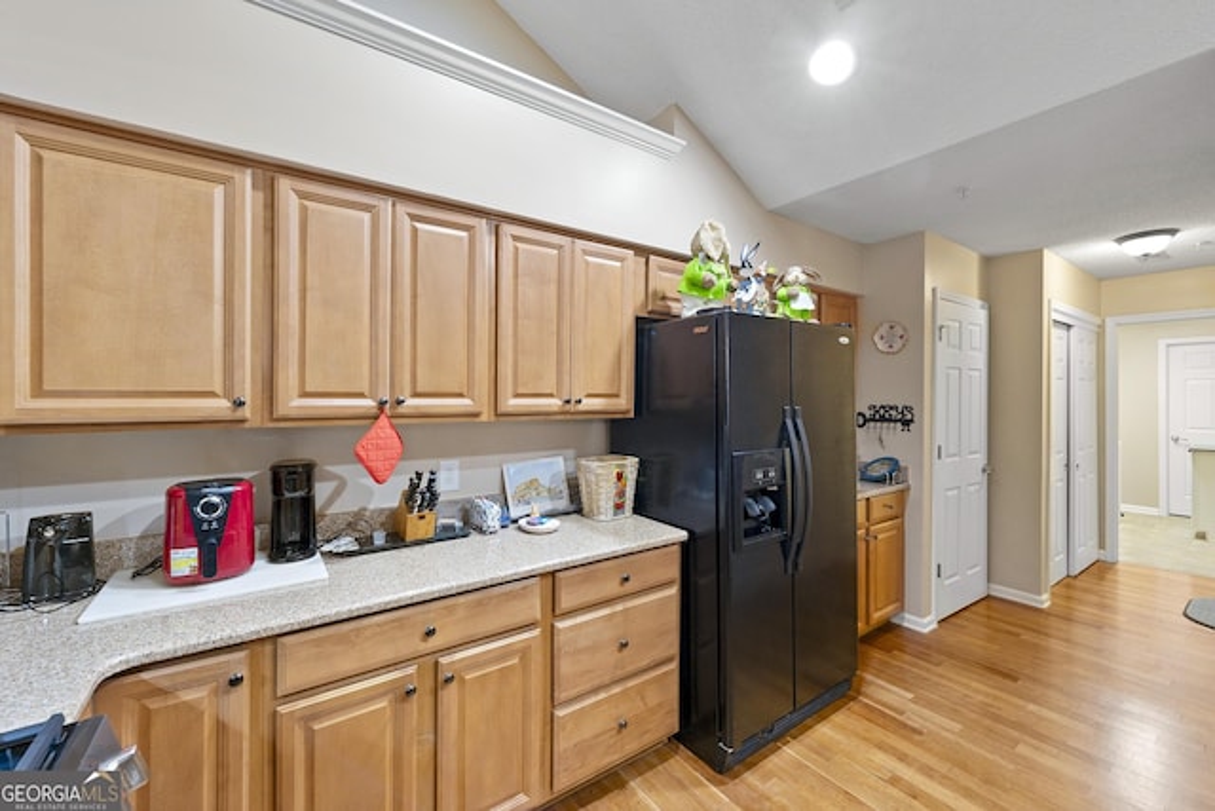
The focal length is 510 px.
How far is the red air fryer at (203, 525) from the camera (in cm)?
141.1
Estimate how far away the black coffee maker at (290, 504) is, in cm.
162.5
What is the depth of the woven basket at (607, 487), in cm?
225.6
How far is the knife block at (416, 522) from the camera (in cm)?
189.5
